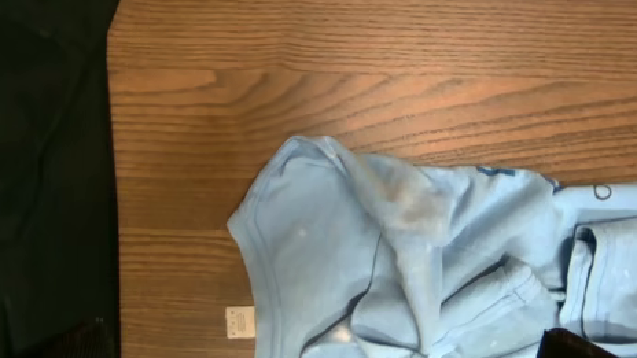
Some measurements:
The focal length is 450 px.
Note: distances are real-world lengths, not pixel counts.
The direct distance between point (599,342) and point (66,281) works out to 42.1 cm.
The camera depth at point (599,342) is 34.6 cm.
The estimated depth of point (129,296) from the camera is 35.3 cm.
